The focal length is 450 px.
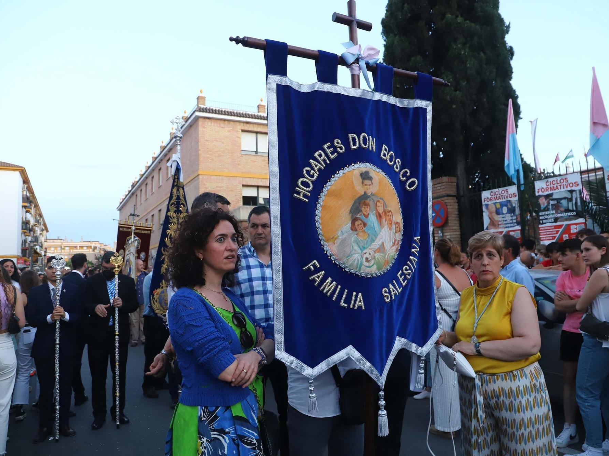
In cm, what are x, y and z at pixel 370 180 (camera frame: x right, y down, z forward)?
(36, -26, 244)

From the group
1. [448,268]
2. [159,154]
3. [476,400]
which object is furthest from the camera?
[159,154]

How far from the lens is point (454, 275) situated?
14.5 feet

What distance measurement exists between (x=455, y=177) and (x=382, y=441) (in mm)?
9991

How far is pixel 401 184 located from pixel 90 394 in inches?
244

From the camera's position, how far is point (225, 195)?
76.8 ft

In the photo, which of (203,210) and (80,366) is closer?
(203,210)

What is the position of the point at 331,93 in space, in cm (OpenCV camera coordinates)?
(15, -73, 245)

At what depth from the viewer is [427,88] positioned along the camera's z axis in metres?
2.93

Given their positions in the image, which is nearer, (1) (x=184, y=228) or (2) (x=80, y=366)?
(1) (x=184, y=228)

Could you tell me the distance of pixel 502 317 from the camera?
2.69 m

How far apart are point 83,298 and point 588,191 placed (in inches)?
372

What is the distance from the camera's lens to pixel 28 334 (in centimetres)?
631

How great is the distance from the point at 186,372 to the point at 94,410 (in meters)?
4.01

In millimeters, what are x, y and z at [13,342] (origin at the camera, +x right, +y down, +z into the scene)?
(-2885, 1135, 4550)

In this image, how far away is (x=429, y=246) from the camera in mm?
2737

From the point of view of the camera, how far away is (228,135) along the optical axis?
23855 mm

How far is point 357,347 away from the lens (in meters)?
2.29

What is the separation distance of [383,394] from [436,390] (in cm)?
258

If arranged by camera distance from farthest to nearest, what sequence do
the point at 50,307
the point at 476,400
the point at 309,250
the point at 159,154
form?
the point at 159,154 > the point at 50,307 > the point at 476,400 > the point at 309,250

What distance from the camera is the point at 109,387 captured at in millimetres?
6939

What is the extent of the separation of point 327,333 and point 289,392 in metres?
0.42
